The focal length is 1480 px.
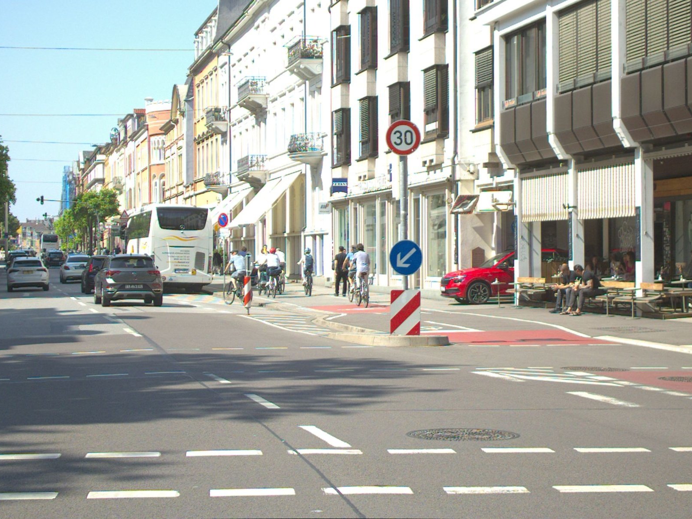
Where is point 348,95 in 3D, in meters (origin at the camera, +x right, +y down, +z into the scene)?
(0.11, -6.60, 60.22)

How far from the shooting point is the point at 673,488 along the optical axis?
9.19 m

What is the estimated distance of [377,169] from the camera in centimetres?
5523

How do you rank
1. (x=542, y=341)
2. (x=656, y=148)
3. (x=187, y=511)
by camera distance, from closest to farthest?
(x=187, y=511) < (x=542, y=341) < (x=656, y=148)

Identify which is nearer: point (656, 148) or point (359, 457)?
point (359, 457)

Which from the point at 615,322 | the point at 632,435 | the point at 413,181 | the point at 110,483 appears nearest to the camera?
the point at 110,483

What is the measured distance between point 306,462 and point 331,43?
55.6 meters

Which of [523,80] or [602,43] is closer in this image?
[602,43]

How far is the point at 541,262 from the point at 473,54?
7446 millimetres

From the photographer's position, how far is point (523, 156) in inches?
1583

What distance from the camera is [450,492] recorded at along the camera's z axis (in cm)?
892

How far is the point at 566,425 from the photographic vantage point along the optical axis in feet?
41.8

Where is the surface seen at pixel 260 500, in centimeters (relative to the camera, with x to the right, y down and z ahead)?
(-50, 139, 861)

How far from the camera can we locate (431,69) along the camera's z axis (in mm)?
48776

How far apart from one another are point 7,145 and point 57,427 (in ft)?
140

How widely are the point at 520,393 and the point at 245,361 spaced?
18.7 feet

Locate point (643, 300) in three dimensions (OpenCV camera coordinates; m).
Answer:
(6.43, 0.88, 32.22)

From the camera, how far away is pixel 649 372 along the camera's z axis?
18934 millimetres

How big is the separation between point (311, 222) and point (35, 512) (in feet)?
203

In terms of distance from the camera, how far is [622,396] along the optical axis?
15.4 meters

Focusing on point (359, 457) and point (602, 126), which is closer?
point (359, 457)

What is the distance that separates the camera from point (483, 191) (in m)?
44.2

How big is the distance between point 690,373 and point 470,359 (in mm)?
3394
